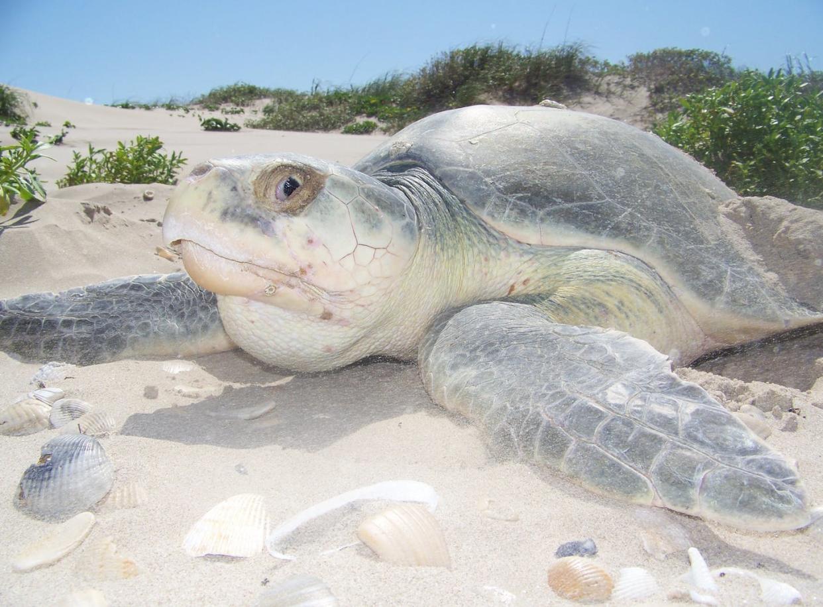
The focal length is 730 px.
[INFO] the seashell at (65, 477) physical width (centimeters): 4.5
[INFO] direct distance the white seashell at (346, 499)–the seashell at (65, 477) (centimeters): 12.5
